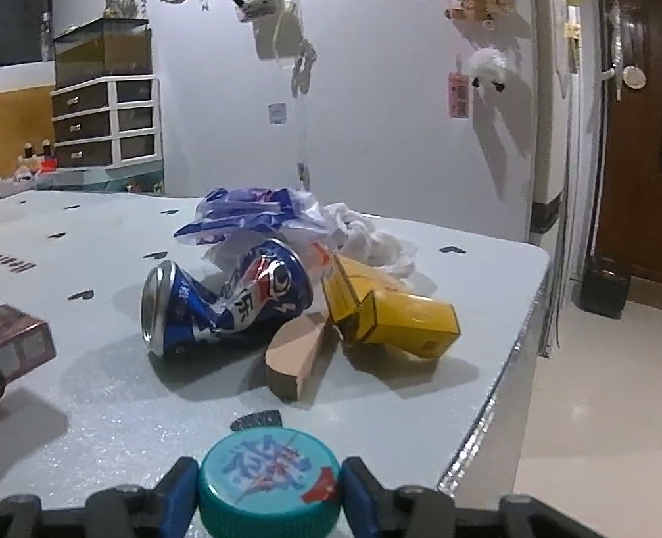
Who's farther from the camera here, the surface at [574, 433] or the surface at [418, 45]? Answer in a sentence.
Comparing the surface at [574, 433] with the surface at [418, 45], the object at greater depth is the surface at [574, 433].
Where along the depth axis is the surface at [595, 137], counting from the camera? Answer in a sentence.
The camera sees the surface at [595, 137] at a depth of 246.0 centimeters.
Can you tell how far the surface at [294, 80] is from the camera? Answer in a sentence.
In this image, the depth of the surface at [294, 80] is roughly 123.7 centimeters.
